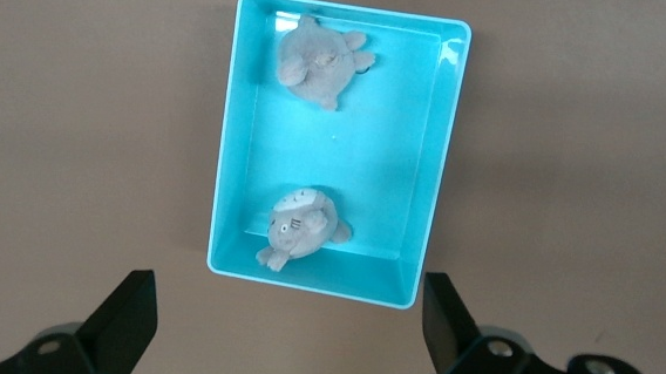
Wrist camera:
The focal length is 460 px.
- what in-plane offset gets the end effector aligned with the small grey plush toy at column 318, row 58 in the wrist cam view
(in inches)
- 0.4 inches to the right, 4.3 inches up
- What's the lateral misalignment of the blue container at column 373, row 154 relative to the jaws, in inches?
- 3.2 inches to the right
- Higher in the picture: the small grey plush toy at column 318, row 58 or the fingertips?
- the small grey plush toy at column 318, row 58
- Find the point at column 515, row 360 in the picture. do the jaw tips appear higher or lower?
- higher
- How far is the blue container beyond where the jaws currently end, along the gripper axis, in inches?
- 16.7 inches
